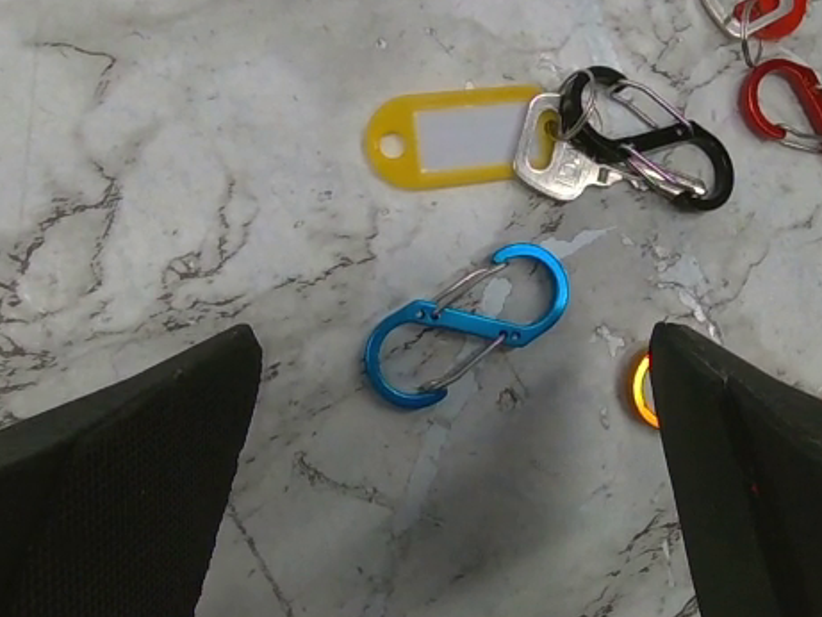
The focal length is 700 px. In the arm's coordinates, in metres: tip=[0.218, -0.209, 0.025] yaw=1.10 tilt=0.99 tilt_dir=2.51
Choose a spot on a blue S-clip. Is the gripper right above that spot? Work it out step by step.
Blue S-clip: at (466, 325)
Going straight down, the gripper lands at: (440, 339)
Gap right in the image: about 0.005 m
Gap up in the image: about 0.003 m
Image right, in the arm's axes = (cos(yaw), sin(yaw)) = (cos(1.10), sin(1.10)) = (0.454, 0.891)
Image up, in the arm's axes = (-sin(yaw), cos(yaw)) = (-0.891, 0.454)
Move = gap right * image right + gap up * image up = 0.005 * (0.454, 0.891) + 0.003 * (-0.891, 0.454) = (0.000, 0.006) m
Goal = tip + move = (0.218, -0.209) + (0.000, 0.006) = (0.218, -0.203) m
Length of the move = sqrt(0.000^2 + 0.006^2) = 0.006 m
Lined up (within 0.02 m)? 0.006 < 0.02, so yes
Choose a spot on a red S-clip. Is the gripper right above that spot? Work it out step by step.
Red S-clip: at (821, 113)
Going straight down, the gripper lands at: (440, 339)
Gap right in the image: about 0.103 m
Gap up in the image: about 0.060 m
Image right, in the arm's axes = (cos(yaw), sin(yaw)) = (cos(1.10), sin(1.10)) = (0.454, 0.891)
Image up, in the arm's axes = (-sin(yaw), cos(yaw)) = (-0.891, 0.454)
Move = gap right * image right + gap up * image up = 0.103 * (0.454, 0.891) + 0.060 * (-0.891, 0.454) = (-0.007, 0.119) m
Goal = tip + move = (0.218, -0.209) + (-0.007, 0.119) = (0.211, -0.090) m
Length of the move = sqrt((-0.007)^2 + 0.119^2) = 0.119 m
Lined up (within 0.02 m)? 0.119 >= 0.02, so no
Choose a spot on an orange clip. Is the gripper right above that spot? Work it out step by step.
Orange clip: at (639, 393)
Going straight down, the gripper lands at: (440, 339)
Gap right in the image: about 0.050 m
Gap up in the image: about -0.014 m
Image right, in the arm's axes = (cos(yaw), sin(yaw)) = (cos(1.10), sin(1.10)) = (0.454, 0.891)
Image up, in the arm's axes = (-sin(yaw), cos(yaw)) = (-0.891, 0.454)
Move = gap right * image right + gap up * image up = 0.050 * (0.454, 0.891) + (-0.014) * (-0.891, 0.454) = (0.035, 0.038) m
Goal = tip + move = (0.218, -0.209) + (0.035, 0.038) = (0.253, -0.171) m
Length of the move = sqrt(0.035^2 + 0.038^2) = 0.052 m
Lined up (within 0.02 m)? 0.052 >= 0.02, so no
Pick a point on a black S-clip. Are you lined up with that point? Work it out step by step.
Black S-clip: at (646, 138)
Going straight down, the gripper lands at: (440, 339)
Gap right in the image: about 0.049 m
Gap up in the image: about 0.049 m
Image right, in the arm's axes = (cos(yaw), sin(yaw)) = (cos(1.10), sin(1.10)) = (0.454, 0.891)
Image up, in the arm's axes = (-sin(yaw), cos(yaw)) = (-0.891, 0.454)
Move = gap right * image right + gap up * image up = 0.049 * (0.454, 0.891) + 0.049 * (-0.891, 0.454) = (-0.021, 0.066) m
Goal = tip + move = (0.218, -0.209) + (-0.021, 0.066) = (0.197, -0.143) m
Length of the move = sqrt((-0.021)^2 + 0.066^2) = 0.069 m
Lined up (within 0.02 m)? 0.069 >= 0.02, so no
